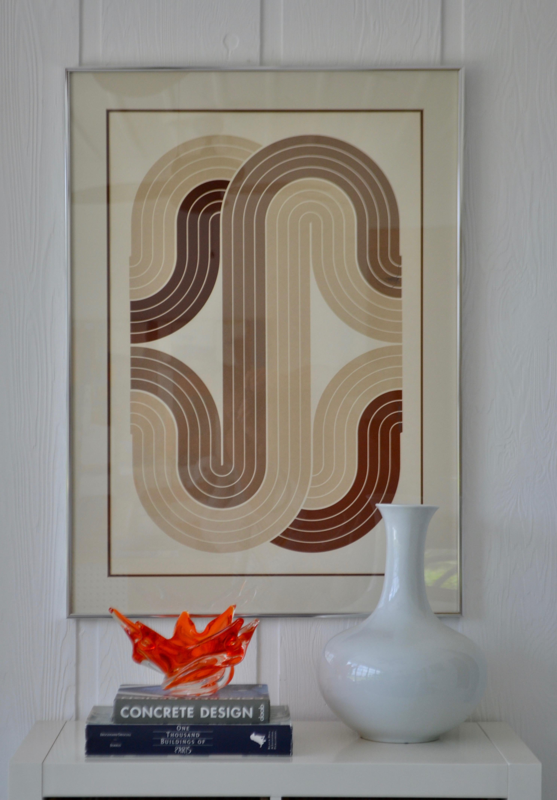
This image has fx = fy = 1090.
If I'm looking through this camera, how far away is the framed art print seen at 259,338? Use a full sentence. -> The framed art print seen at 259,338 sits 1.81 m from the camera.
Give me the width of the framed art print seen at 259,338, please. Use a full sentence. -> The width of the framed art print seen at 259,338 is 0.64 m.
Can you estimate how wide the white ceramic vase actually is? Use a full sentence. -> The white ceramic vase is roughly 0.23 m across.
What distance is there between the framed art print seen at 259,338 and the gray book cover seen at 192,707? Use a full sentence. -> In the real scene, the framed art print seen at 259,338 and the gray book cover seen at 192,707 are separated by 0.60 m, point to point.
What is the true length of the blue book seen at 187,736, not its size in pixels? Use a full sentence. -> The length of the blue book seen at 187,736 is about 0.30 m.
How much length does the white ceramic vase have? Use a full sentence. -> Tip to tip, the white ceramic vase measures about 0.35 m.
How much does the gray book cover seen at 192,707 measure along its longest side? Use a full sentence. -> Measured along its longest side, the gray book cover seen at 192,707 is about 0.23 m.
